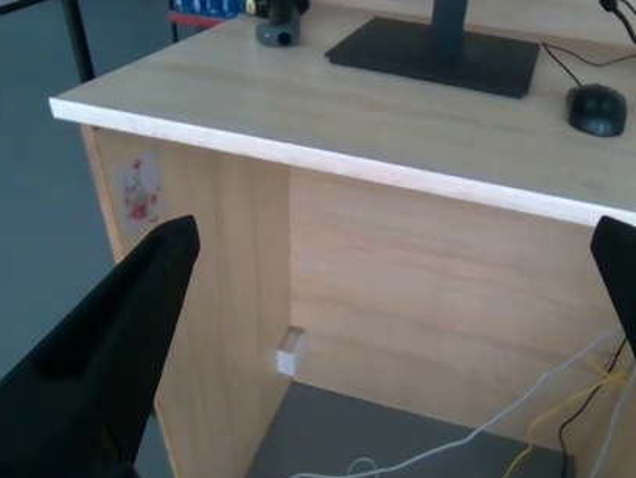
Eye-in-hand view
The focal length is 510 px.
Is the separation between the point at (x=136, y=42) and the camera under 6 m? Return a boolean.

True

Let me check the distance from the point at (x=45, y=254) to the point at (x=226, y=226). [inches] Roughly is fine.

46

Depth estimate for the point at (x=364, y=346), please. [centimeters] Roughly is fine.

122

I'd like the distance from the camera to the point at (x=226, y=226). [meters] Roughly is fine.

0.80

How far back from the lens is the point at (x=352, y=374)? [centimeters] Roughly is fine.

130

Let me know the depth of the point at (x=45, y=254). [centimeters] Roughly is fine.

172

